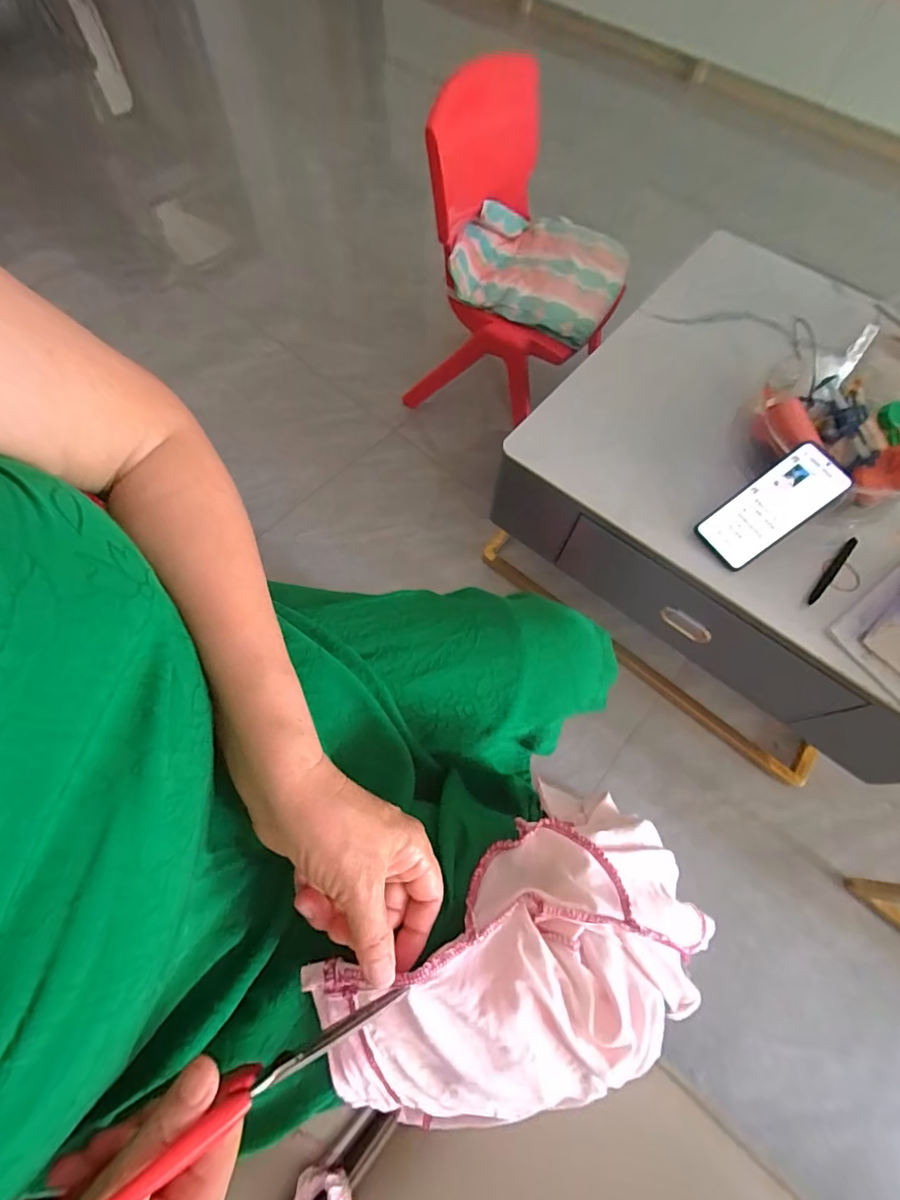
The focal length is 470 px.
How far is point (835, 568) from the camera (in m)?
0.597
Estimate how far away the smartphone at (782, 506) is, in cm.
58.2
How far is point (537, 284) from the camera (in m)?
0.830
